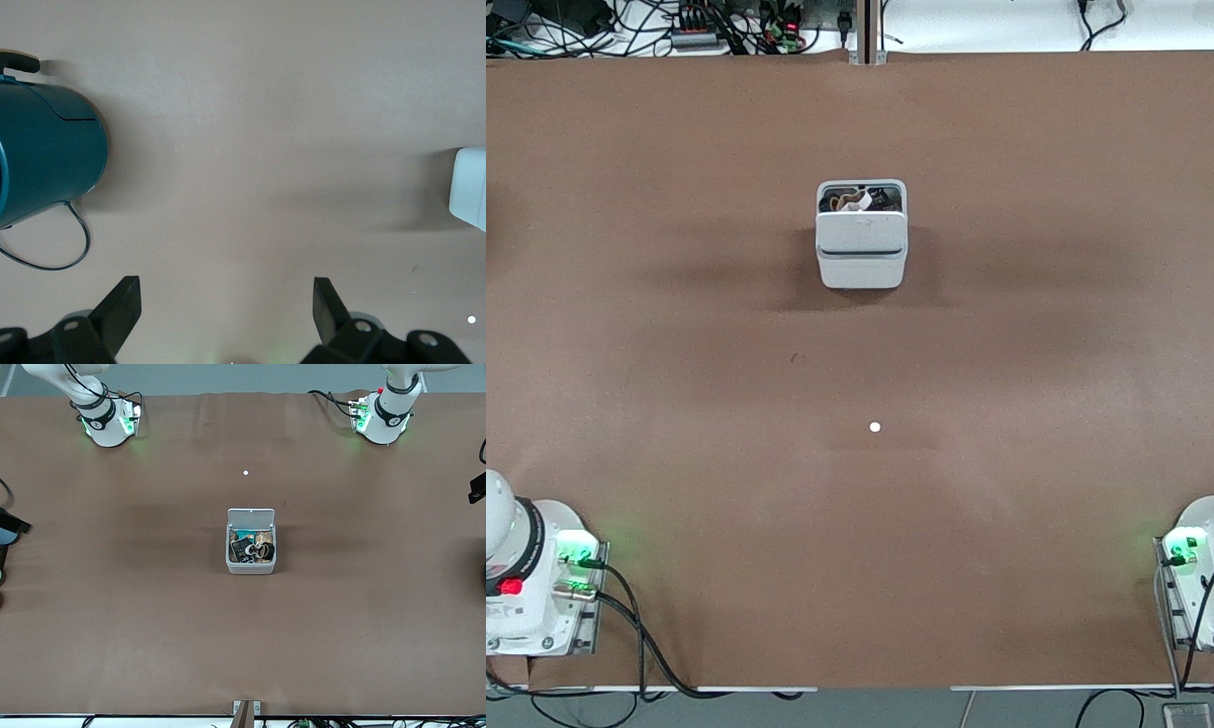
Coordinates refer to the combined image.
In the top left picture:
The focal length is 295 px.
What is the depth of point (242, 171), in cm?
60.4
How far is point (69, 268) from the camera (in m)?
0.664
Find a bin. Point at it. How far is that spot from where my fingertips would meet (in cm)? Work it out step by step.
Where the fingertips would meet: pixel (226, 296), depth ≈ 16.4 cm
Bin: pixel (469, 188), depth ≈ 53.5 cm
Forward = object depth - fingertip depth = 53.5 - 16.4 = 37.1 cm
Right of the fingertips ≈ 42.2 cm
Down from the fingertips ≈ -5.6 cm
Total distance = sqrt(forward^2 + right^2 + down^2) = sqrt(37.1^2 + 42.2^2 + (-5.6)^2) = 56.5 cm
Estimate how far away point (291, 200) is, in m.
0.614
